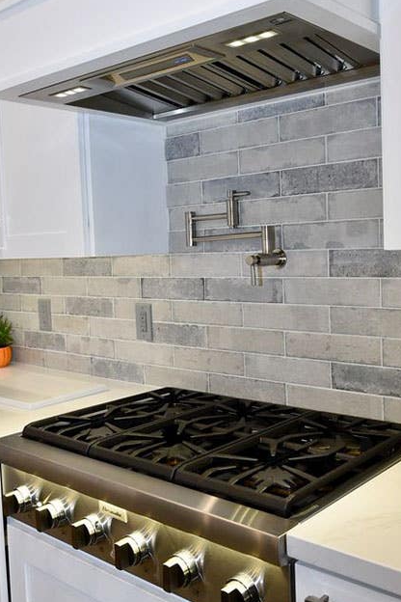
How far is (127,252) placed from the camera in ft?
7.24

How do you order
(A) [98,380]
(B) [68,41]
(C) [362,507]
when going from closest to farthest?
(C) [362,507] < (B) [68,41] < (A) [98,380]

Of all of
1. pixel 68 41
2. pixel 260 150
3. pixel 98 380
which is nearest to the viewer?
pixel 68 41

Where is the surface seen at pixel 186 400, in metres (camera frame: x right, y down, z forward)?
(-0.04, 0.32, 2.18)

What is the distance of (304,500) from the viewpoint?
1340 mm

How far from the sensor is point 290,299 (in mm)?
2013

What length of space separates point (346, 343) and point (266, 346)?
0.96 ft

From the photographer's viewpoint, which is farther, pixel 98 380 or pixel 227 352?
pixel 98 380

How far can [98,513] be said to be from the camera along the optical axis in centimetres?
162

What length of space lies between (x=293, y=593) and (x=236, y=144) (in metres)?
1.35

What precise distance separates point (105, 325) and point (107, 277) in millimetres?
192

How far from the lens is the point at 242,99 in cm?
199

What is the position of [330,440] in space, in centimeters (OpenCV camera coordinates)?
(33, 35, 168)

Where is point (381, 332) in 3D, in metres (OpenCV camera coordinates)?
(0.49, 0.09, 1.81)

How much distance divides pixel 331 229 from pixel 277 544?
96cm

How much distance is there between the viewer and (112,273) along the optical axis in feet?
8.47

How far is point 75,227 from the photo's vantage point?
6.97 feet

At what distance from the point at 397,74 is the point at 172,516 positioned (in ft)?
3.35

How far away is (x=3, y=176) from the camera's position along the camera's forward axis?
2.43 metres

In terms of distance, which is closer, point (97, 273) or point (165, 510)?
point (165, 510)

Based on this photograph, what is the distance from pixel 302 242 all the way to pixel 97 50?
0.80 m

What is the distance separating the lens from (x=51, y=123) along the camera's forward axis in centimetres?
217

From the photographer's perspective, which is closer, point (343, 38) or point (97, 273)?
point (343, 38)
